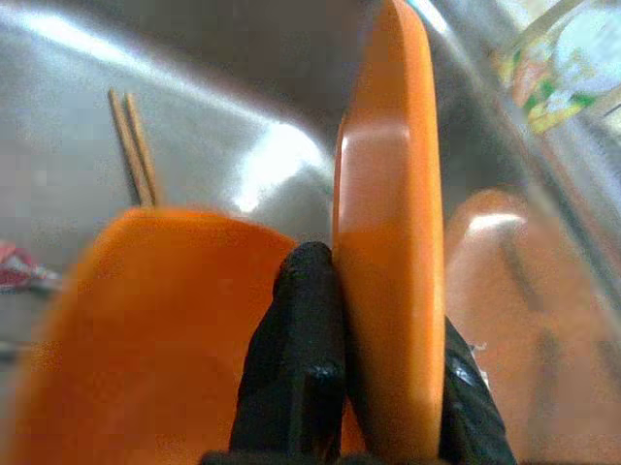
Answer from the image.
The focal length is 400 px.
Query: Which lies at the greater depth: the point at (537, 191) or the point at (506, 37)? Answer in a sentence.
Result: My answer is the point at (506, 37).
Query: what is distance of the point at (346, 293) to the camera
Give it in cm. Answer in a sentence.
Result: The depth is 7.6 centimeters.
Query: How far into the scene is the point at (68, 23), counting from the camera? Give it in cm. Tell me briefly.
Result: 22.4 centimeters or so.
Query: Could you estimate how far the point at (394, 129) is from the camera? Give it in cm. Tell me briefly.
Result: Approximately 6.7 centimeters.
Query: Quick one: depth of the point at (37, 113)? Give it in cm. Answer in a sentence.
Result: It's about 21.3 centimeters away.
